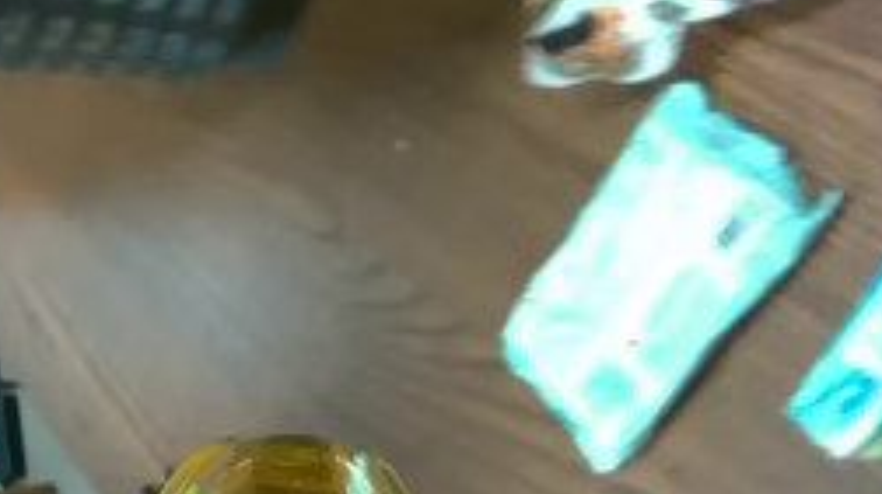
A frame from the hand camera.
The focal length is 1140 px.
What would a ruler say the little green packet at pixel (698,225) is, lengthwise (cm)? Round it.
12 centimeters
